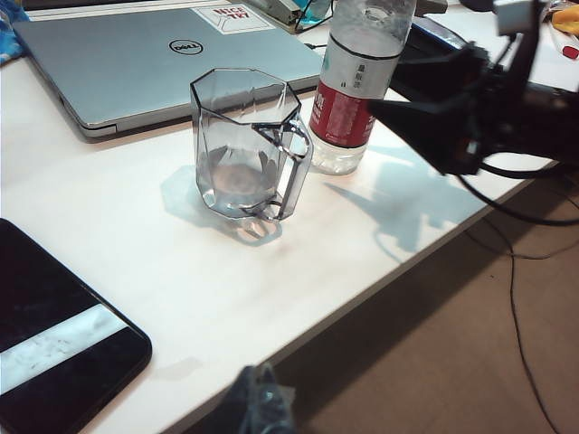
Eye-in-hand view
From the end effector fingertips to the black phone at (71, 352) it is 198 mm.
From the end effector fingertips to the bottle at (368, 29) it is 308 mm.
From the end effector fingertips to the laptop at (121, 70) it is 442 mm.
